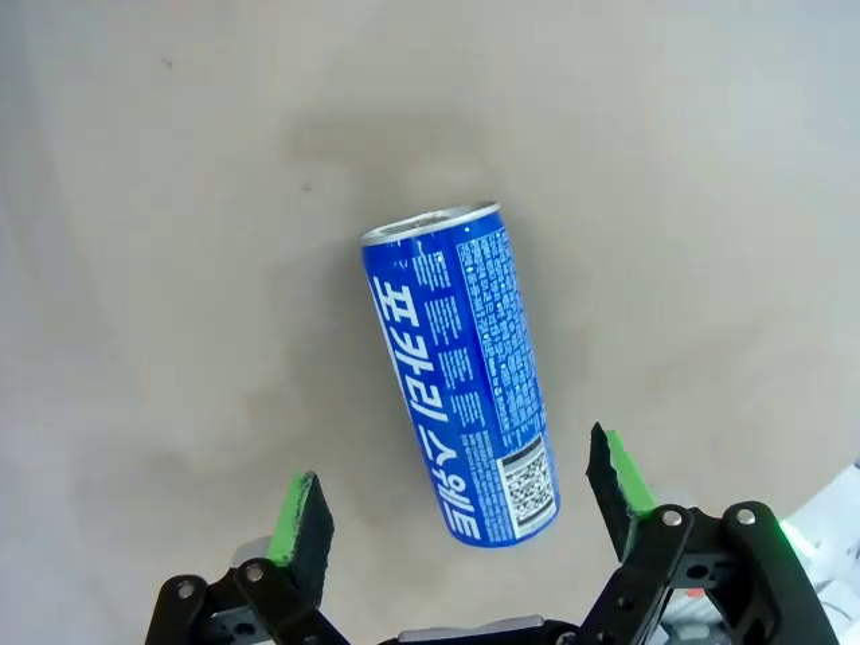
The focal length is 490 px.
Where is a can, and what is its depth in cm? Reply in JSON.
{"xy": [462, 372], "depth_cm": 15.9}
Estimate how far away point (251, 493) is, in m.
0.211
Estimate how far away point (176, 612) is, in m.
0.085
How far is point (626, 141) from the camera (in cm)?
20.0
